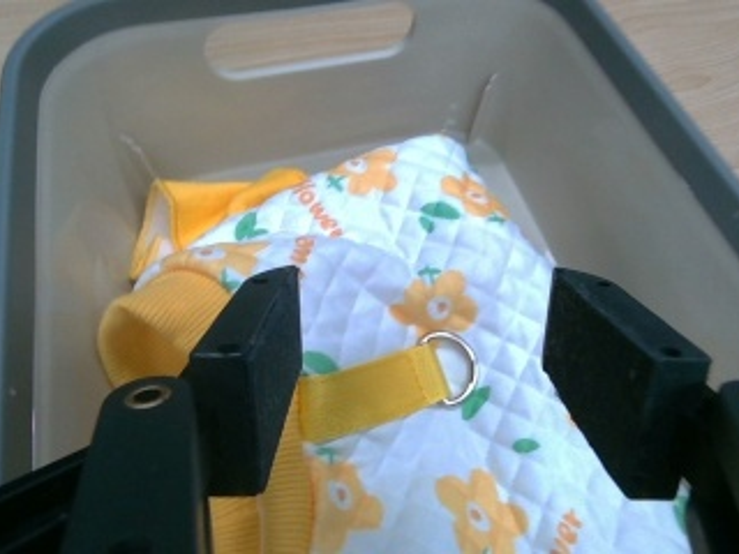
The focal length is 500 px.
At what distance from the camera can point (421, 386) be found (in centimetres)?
16.5

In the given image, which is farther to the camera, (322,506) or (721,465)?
(322,506)

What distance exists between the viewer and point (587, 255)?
204mm

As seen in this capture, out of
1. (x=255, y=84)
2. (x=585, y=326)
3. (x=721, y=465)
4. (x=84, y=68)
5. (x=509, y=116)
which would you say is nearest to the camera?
(x=721, y=465)

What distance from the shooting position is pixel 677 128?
15.2 cm

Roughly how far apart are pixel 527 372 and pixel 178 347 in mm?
112

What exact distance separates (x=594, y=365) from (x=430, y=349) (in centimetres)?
9.0

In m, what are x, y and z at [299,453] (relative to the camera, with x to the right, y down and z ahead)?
(-0.017, 0.043, 0.122)

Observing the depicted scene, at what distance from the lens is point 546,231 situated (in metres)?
0.228

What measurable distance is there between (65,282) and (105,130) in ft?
0.243

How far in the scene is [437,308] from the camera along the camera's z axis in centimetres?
17.2

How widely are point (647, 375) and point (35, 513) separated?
82 millimetres

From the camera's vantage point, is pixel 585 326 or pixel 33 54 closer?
pixel 585 326

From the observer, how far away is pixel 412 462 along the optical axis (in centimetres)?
15.4

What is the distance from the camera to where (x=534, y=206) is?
0.233 m

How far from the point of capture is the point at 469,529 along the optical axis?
145mm

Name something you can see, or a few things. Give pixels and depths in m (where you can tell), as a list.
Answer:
- garment (430,266): 0.173 m
- metal ring (451,368)

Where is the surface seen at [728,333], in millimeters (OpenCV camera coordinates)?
(108, 17, 148)
